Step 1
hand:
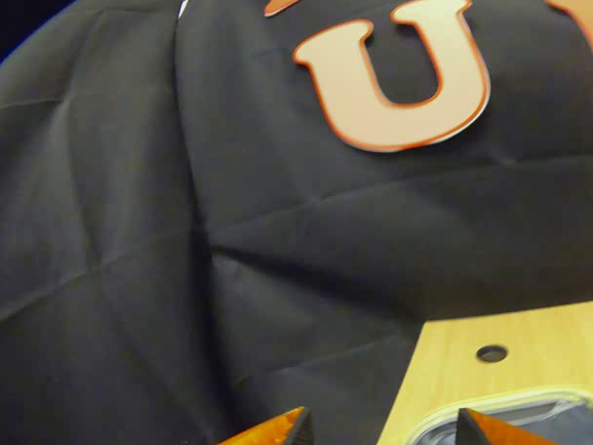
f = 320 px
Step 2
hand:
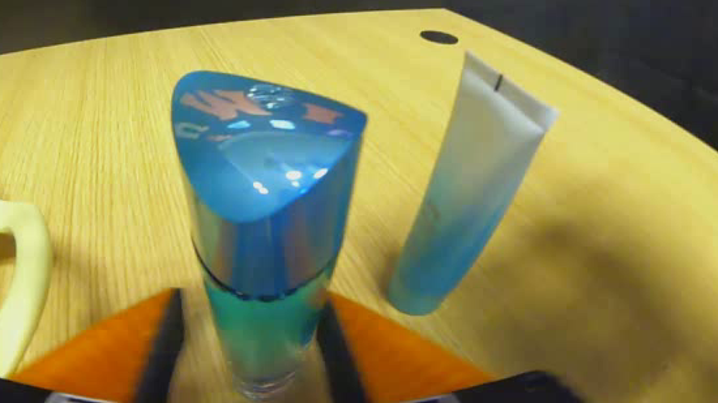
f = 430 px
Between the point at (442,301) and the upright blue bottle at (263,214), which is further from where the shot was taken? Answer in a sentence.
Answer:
It would be the point at (442,301).
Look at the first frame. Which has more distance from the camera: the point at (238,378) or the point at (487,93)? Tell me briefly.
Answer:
The point at (238,378).
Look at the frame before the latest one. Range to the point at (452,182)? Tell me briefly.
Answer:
Maybe 0.468 metres.
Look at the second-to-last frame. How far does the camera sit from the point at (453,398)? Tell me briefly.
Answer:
Around 0.334 metres.
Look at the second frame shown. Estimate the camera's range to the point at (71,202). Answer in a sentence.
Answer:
The camera is 0.224 metres from the point at (71,202).
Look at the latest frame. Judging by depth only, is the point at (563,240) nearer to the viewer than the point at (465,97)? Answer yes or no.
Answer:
no
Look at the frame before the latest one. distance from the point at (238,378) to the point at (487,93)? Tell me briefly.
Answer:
Approximately 0.782 metres.
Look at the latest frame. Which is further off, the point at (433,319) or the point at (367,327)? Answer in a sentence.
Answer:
The point at (433,319) is further.
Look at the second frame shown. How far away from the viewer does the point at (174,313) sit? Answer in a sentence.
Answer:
The camera is 0.128 metres from the point at (174,313).
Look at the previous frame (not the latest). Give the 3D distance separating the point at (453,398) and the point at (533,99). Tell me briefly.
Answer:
approx 0.544 metres
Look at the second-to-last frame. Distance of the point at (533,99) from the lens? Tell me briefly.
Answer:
About 0.353 metres from the camera.
